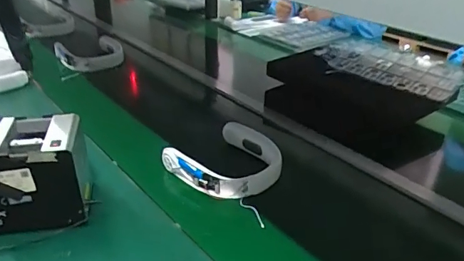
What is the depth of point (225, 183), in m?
0.826
